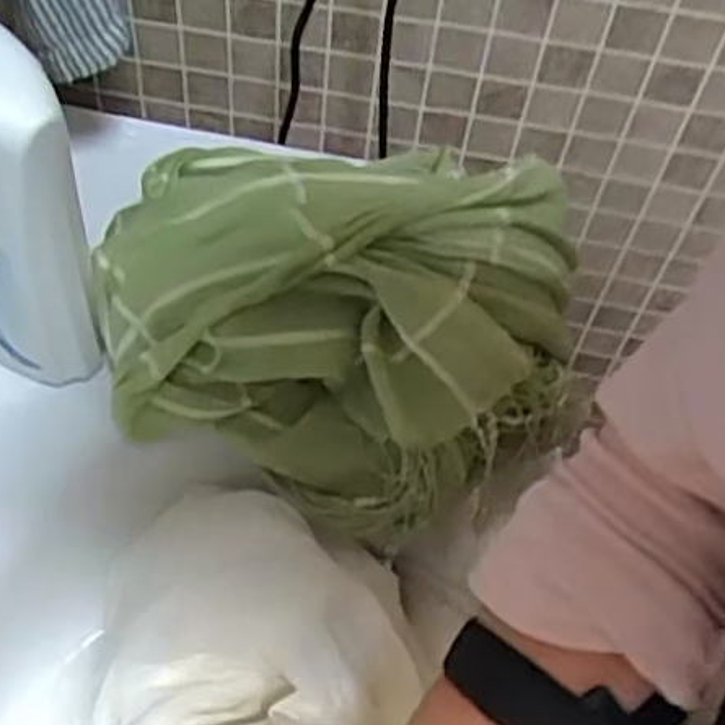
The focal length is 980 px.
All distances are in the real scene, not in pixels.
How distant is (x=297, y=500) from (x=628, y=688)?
0.240 meters

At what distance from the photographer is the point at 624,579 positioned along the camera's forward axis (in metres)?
0.355

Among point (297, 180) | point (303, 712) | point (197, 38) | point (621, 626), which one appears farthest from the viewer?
point (197, 38)

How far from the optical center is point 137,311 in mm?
531

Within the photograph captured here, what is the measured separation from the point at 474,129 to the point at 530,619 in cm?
54.8

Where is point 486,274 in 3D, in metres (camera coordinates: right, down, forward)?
(0.066, -0.047, 0.533)

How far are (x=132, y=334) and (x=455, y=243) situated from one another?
184 mm

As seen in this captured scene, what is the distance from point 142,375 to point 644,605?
288 mm

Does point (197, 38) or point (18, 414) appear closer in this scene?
point (18, 414)

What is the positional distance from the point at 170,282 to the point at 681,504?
28.8 cm

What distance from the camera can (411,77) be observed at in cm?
80.0

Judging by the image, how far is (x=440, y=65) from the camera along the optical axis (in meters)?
0.782

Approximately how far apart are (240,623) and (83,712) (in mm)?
188

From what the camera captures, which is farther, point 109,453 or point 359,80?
point 359,80

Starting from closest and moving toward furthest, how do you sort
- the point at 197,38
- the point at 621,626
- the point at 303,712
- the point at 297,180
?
the point at 621,626
the point at 303,712
the point at 297,180
the point at 197,38

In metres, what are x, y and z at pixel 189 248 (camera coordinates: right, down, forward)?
(-0.093, -0.062, 0.523)

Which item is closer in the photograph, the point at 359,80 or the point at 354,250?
the point at 354,250

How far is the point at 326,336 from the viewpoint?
0.525m

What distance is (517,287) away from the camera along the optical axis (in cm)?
53.9

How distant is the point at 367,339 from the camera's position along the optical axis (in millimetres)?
527

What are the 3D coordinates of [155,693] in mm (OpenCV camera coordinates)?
(-107, 171, 499)

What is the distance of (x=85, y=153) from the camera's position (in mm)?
732

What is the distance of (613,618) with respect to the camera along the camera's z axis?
35.7cm
